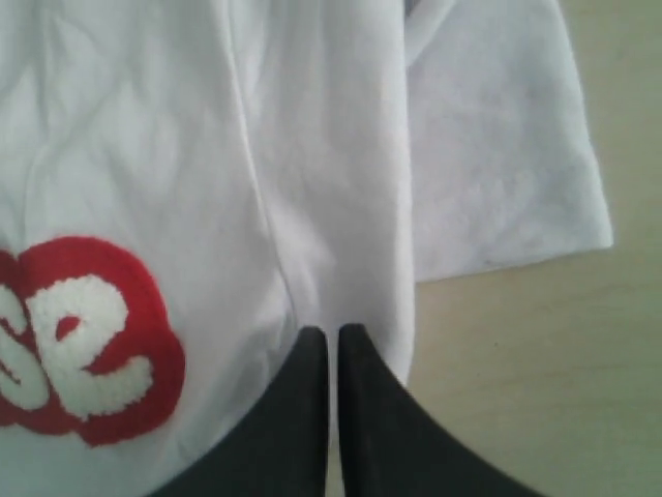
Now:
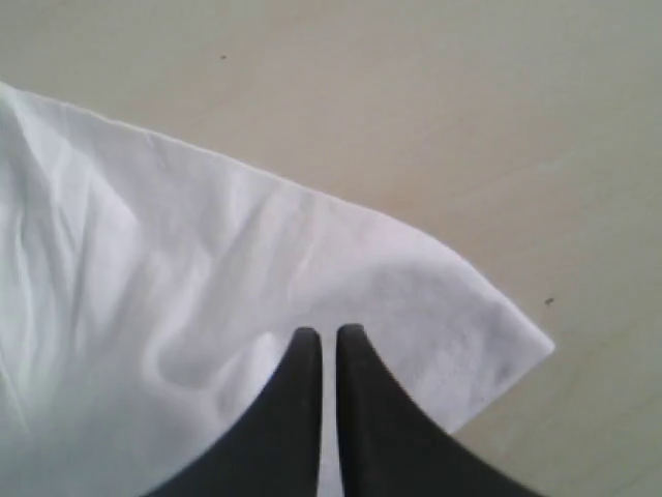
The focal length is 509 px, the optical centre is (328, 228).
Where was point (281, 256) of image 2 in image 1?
out of view
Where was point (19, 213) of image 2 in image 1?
out of view
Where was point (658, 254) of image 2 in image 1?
out of view
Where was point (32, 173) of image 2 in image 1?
out of view
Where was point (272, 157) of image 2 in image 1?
out of view
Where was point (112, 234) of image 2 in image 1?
out of view
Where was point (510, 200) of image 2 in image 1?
out of view
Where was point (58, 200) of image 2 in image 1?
out of view
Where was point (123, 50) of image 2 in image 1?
out of view
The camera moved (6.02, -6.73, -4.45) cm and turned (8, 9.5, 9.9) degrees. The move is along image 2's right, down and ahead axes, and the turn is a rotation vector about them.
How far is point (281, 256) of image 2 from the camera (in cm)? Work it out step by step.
Same point in image 1: out of view, so can't triangulate
Depth: about 17.6 cm
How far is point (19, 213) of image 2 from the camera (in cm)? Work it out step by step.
Same point in image 1: out of view, so can't triangulate
Depth: about 18.4 cm
